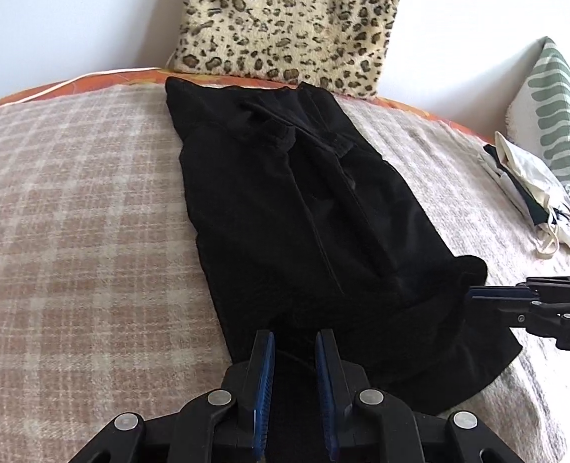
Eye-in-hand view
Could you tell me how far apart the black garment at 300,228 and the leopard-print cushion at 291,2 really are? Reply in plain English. As the crow flies, the black garment at 300,228 to the leopard-print cushion at 291,2 is 42 cm.
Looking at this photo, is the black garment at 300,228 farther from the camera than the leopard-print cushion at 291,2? no
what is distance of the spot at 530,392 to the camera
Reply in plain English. From the lens, the spot at 530,392 is about 18 cm away.
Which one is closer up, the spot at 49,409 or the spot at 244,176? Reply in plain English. Comparing the spot at 49,409 with the spot at 244,176, the nearer to the camera is the spot at 49,409.
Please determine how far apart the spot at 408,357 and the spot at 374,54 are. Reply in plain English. The distance from the spot at 408,357 to the spot at 374,54 is 52 cm.
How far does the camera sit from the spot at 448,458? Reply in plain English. The depth of the spot at 448,458 is 5 cm.
